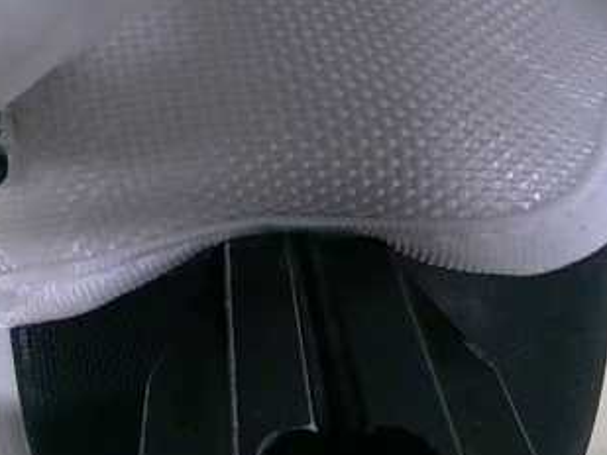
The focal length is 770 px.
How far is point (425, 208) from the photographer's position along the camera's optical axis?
0.271ft

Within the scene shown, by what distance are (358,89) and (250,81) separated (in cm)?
1.2

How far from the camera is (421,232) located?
0.276ft

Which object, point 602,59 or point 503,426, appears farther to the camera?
point 602,59

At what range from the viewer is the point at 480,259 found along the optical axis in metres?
0.092

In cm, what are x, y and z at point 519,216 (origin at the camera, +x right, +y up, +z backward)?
(2.4, 0.1, -8.9)

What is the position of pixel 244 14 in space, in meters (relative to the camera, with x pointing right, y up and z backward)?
(-0.007, 0.024, -0.083)

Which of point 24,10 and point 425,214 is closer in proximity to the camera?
point 24,10

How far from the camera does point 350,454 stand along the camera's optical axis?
2.56 inches

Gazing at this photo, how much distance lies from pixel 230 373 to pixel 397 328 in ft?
0.052

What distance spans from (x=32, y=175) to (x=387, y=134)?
0.038 meters

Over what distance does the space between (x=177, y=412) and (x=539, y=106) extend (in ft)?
0.183

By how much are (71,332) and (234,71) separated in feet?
0.118

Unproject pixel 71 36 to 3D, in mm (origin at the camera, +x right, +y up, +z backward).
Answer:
(-19, 16, -60)

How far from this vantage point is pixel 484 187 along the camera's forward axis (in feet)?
0.280

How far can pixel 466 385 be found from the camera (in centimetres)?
6.9

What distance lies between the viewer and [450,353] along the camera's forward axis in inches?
2.82

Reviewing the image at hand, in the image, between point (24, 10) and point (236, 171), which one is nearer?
point (24, 10)

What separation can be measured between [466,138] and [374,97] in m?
0.011

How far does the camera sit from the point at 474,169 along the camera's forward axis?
8.5 cm

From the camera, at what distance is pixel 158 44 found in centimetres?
8.1
